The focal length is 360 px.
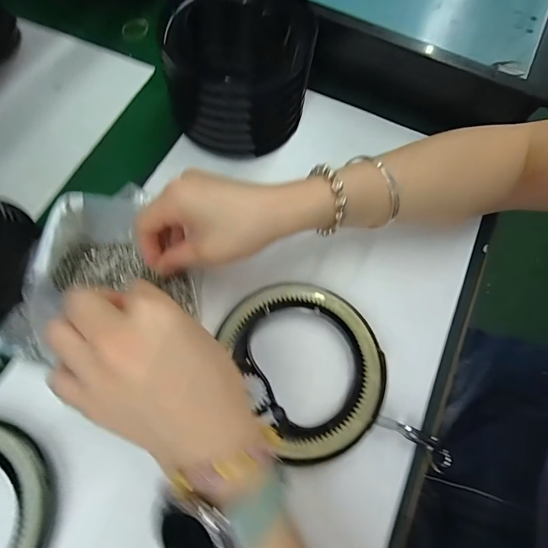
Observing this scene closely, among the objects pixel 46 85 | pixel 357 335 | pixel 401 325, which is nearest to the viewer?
pixel 357 335

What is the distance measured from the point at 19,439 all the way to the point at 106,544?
0.10 m

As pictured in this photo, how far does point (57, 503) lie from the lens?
0.25m

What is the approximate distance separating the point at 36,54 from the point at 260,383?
1.546ft

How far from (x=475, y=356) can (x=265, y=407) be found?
0.950ft

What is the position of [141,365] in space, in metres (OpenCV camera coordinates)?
(-0.063, 0.044, 0.170)

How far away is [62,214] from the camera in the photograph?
0.25m

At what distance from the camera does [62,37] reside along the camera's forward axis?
42.1 cm

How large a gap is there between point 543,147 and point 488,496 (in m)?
0.30

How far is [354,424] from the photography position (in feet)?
0.85

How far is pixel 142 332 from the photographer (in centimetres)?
17.2

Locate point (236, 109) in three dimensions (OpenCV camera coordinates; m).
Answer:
(-0.032, -0.141, 0.300)

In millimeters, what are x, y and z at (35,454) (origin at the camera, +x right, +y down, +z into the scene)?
(-169, 128, 252)

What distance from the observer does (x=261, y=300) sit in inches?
11.49

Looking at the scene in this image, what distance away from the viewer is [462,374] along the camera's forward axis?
0.42 metres

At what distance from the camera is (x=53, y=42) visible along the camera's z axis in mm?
423

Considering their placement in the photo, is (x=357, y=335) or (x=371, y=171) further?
(x=357, y=335)

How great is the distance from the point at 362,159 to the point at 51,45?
420mm

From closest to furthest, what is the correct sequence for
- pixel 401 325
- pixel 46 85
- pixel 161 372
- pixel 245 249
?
pixel 161 372 → pixel 245 249 → pixel 401 325 → pixel 46 85

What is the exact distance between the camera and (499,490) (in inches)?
12.96

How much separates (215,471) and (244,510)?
0.073 feet

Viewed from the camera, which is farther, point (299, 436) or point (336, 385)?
point (336, 385)

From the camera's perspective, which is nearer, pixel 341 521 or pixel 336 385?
pixel 341 521
